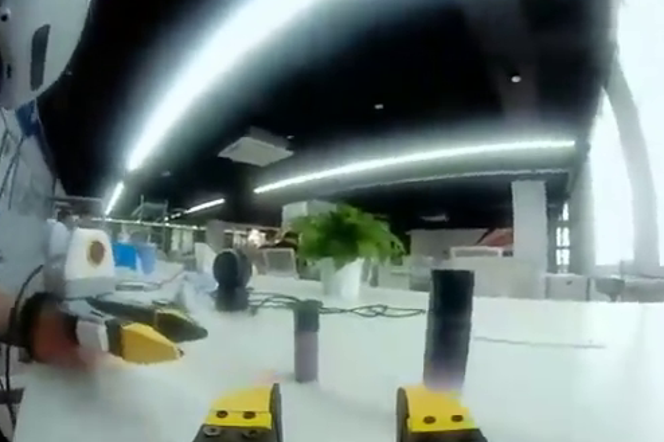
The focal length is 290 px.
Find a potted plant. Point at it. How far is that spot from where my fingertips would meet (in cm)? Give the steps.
Where the fingertips would meet: pixel (375, 368), depth ≈ 12.8 cm
Potted plant: pixel (339, 237), depth ≈ 89.6 cm
Ahead = object depth - fingertip depth = 89.6 - 12.8 = 76.8 cm
Right of the fingertips ≈ -5.1 cm
Down from the fingertips ≈ -10.3 cm
Total distance = √(ahead² + right² + down²) = √(76.8² + (-5.1)² + (-10.3)²) = 77.7 cm
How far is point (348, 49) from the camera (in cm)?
200.2
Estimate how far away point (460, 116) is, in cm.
290.5
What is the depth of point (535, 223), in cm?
428.0
